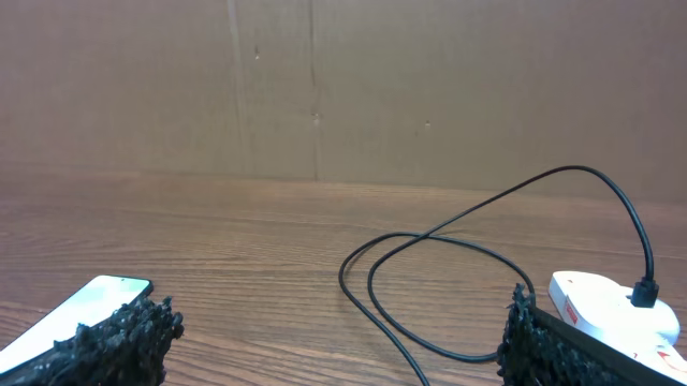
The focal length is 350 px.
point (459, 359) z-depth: 30 cm
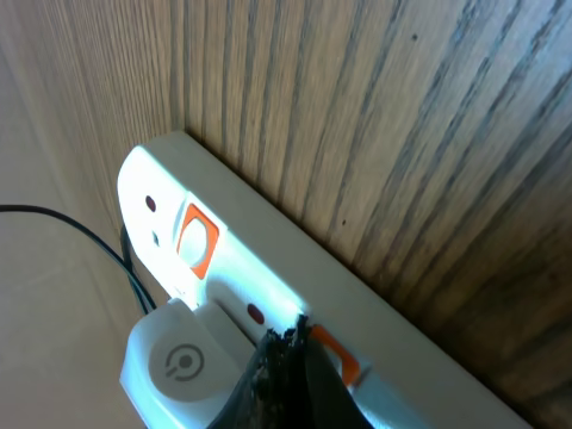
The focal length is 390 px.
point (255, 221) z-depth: 12 cm
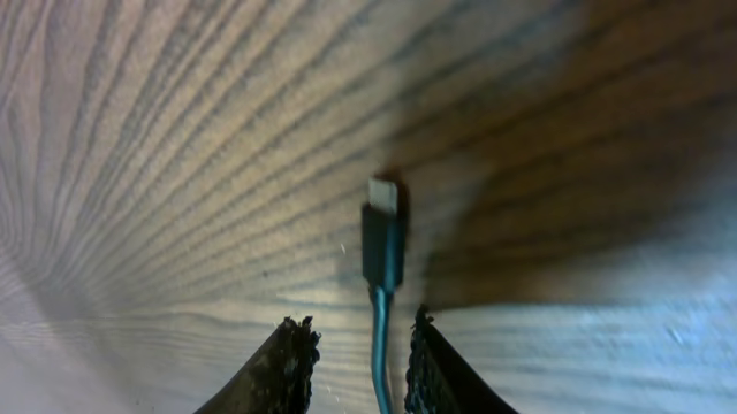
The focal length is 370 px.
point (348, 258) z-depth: 11 cm
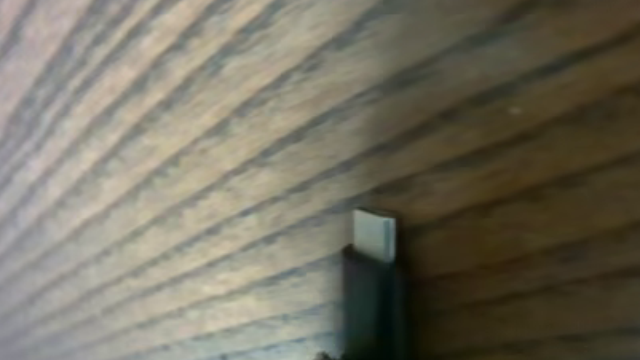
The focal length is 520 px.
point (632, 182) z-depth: 6 cm
